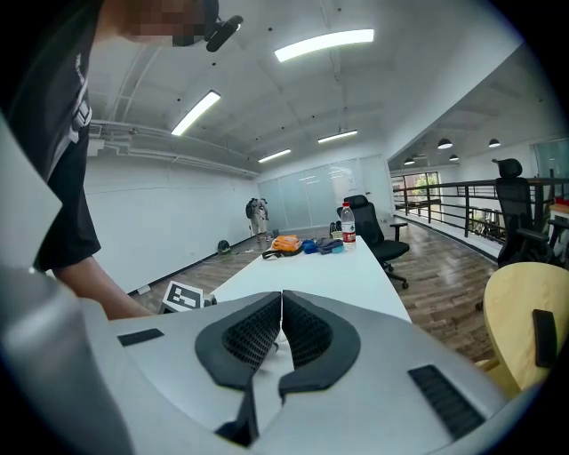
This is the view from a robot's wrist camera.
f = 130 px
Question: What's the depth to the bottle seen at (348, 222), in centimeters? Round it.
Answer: 60 centimeters

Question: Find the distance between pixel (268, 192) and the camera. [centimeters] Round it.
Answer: 594 centimeters

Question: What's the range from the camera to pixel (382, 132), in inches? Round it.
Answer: 141 inches

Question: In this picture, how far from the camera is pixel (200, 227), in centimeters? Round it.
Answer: 364 centimeters

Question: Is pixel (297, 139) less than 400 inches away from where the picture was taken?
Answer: yep

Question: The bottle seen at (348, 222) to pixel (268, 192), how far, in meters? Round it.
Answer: 5.60 meters

